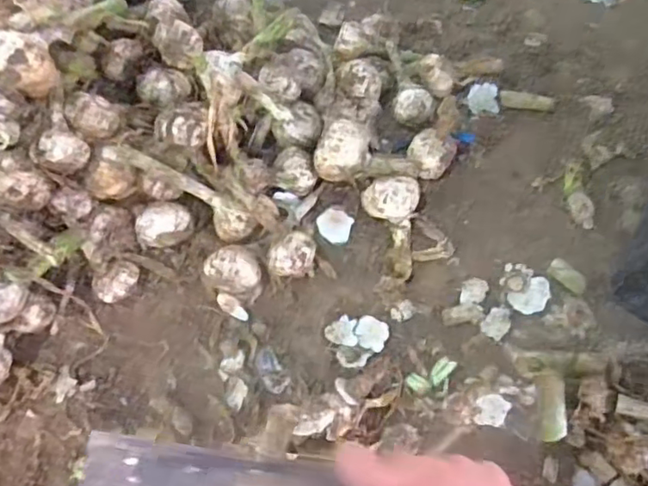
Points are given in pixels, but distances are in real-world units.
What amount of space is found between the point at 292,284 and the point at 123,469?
0.301 metres

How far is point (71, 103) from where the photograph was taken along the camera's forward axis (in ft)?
1.689

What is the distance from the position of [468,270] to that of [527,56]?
257mm

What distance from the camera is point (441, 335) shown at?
20.60 inches

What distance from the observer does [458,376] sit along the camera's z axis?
0.507 metres

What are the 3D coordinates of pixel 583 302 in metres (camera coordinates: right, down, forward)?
(0.237, 0.054, 0.510)

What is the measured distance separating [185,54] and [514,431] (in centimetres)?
45.5

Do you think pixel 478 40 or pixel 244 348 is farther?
pixel 478 40

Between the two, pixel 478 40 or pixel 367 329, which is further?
pixel 478 40

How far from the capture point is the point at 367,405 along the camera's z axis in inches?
19.81

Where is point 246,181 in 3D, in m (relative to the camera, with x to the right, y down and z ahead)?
(-0.072, -0.058, 0.551)

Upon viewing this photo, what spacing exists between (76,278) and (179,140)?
0.189m

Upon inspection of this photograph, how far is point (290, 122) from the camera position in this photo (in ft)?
1.885

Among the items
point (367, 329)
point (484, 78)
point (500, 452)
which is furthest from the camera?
point (484, 78)

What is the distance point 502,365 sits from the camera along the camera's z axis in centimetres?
49.9

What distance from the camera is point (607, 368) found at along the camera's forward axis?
470mm

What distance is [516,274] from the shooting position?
0.532 m

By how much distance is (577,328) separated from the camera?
505 mm

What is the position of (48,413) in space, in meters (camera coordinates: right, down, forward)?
(-0.262, 0.163, 0.574)

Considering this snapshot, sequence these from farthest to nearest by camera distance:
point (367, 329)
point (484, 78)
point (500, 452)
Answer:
point (484, 78) > point (367, 329) > point (500, 452)

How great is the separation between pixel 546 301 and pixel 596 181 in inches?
5.56

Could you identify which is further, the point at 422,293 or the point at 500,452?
the point at 422,293

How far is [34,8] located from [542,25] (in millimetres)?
505
